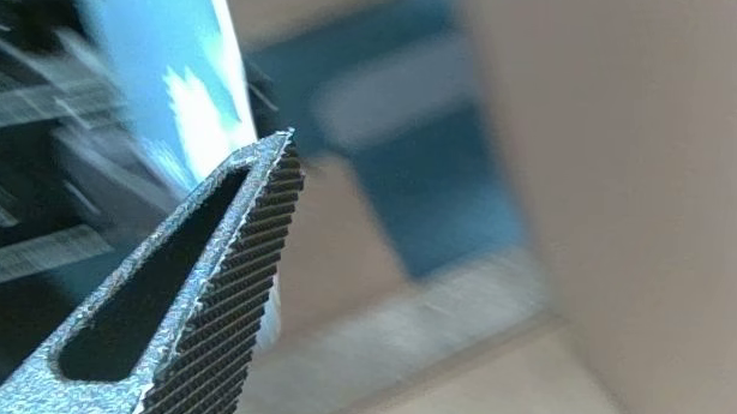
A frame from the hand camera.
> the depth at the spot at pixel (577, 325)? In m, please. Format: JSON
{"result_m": 1.19}
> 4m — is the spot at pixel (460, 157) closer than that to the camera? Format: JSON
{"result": true}
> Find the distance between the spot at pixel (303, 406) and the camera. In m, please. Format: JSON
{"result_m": 1.45}
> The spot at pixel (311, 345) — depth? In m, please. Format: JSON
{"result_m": 1.58}
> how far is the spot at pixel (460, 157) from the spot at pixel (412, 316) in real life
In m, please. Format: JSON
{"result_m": 0.51}
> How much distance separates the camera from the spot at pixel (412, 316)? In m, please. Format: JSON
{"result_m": 1.53}
